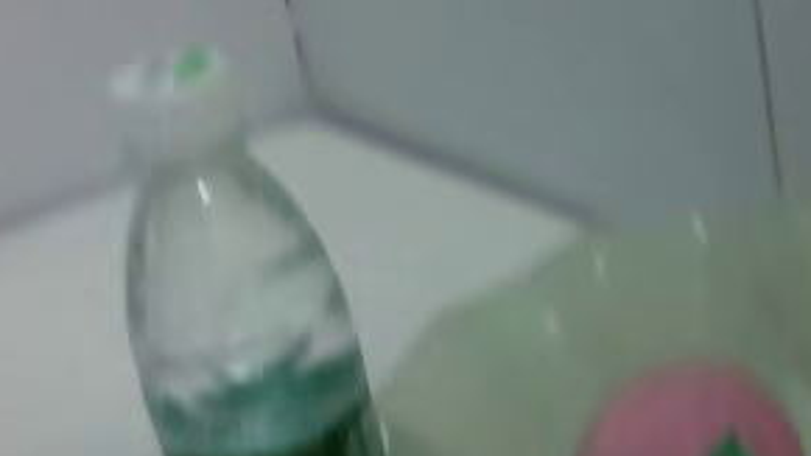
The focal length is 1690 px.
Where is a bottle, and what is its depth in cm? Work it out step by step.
Position in the image: (241, 331)
Endpoints: (146, 401), (360, 347)
Size in pixels = √((360 − 146)² + (401 − 347)²) = 221 px
True size ≈ 5.8 cm
Depth = focal length × true size ÷ size in pixels = 1690 × 5.8 ÷ 221 = 44.4 cm
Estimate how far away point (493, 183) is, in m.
0.809
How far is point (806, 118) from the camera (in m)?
0.600
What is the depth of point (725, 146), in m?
0.646
